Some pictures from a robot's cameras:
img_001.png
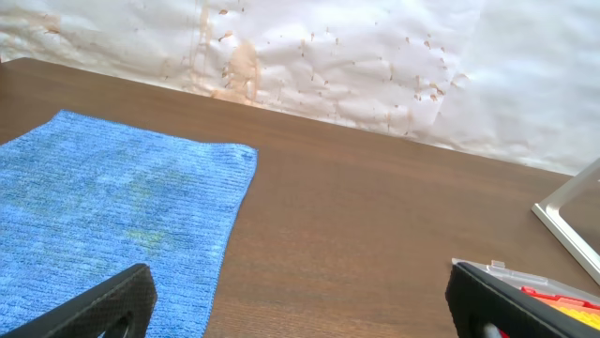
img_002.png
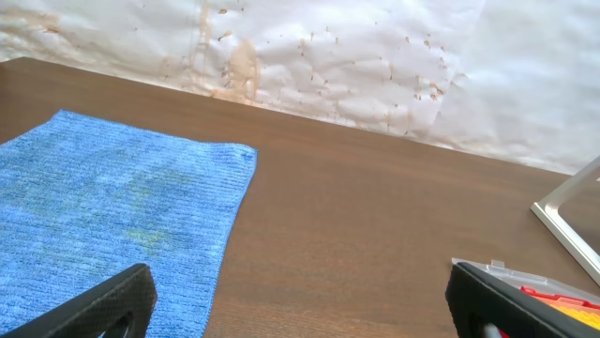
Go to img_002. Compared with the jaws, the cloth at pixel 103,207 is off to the left.
